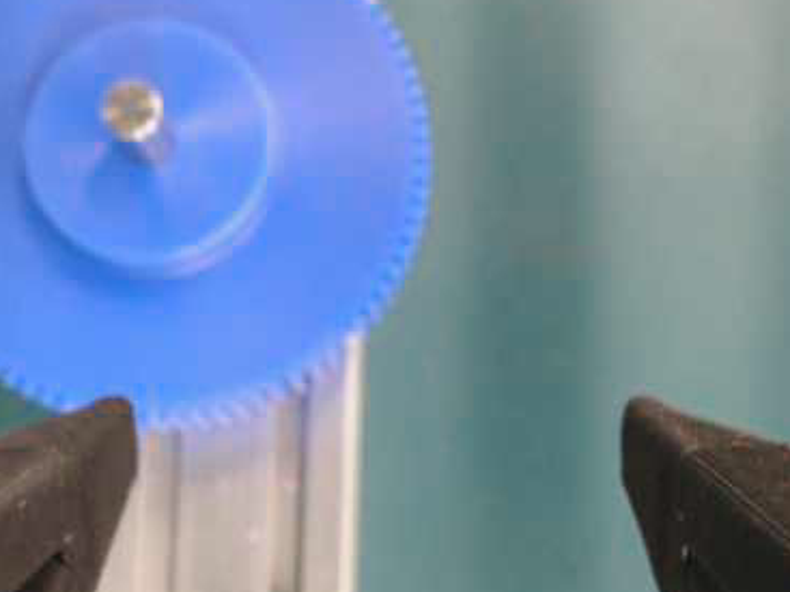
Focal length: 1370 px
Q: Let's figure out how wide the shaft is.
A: approximately 1.2 centimetres
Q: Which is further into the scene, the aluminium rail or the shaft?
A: the aluminium rail
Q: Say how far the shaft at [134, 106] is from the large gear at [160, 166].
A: approximately 1.9 centimetres
